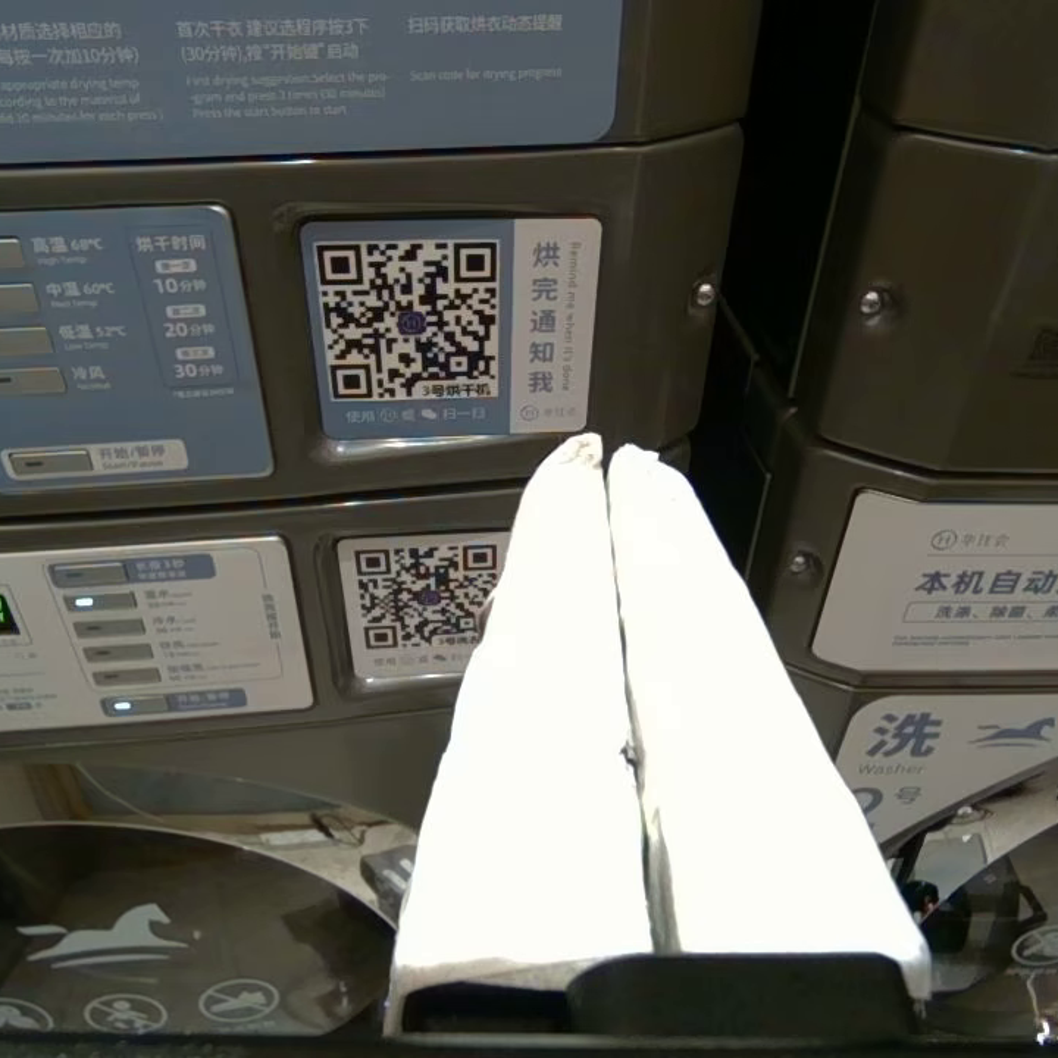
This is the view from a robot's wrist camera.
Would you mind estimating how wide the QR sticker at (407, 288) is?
6.3 centimeters.
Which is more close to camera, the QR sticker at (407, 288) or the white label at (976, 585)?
The QR sticker.
